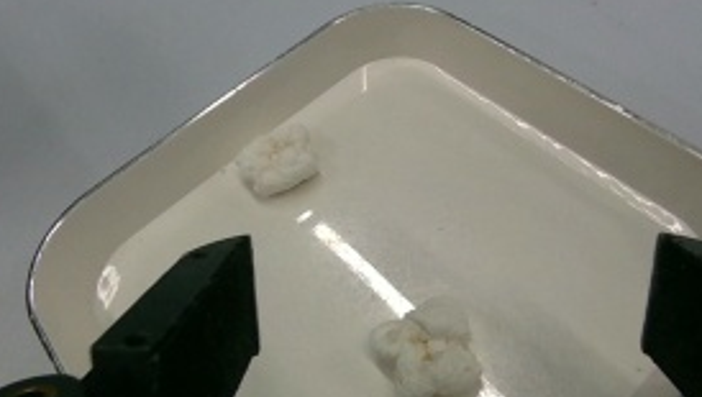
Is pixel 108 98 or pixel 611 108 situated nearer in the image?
pixel 611 108

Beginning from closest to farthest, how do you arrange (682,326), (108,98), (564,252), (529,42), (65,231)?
(682,326) < (564,252) < (65,231) < (529,42) < (108,98)

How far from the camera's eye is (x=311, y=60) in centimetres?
19.1

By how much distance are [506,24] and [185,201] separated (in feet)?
0.420

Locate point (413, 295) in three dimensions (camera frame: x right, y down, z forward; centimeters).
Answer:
(1.7, 2.6, 14.6)

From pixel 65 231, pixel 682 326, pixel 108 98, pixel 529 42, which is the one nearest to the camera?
pixel 682 326

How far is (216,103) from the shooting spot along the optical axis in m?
0.181

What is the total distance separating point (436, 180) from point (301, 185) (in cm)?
4.3

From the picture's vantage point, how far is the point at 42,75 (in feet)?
0.800

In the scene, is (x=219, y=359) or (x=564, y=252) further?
(x=564, y=252)

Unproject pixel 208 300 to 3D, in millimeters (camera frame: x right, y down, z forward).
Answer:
(-20, 15, 80)

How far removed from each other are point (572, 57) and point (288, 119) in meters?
0.099

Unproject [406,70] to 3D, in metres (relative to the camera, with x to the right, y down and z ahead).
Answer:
(0.020, -0.044, 0.196)

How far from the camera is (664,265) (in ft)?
0.283

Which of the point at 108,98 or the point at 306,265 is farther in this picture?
the point at 108,98

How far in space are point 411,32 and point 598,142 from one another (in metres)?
0.075

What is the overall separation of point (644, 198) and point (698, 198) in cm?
1.4

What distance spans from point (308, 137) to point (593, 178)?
3.41 inches

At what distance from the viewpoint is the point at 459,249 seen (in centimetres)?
15.1

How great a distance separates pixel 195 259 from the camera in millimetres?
89

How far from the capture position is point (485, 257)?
0.147 meters

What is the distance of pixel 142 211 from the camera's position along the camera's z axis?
0.178m

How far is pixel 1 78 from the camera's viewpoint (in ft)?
0.817
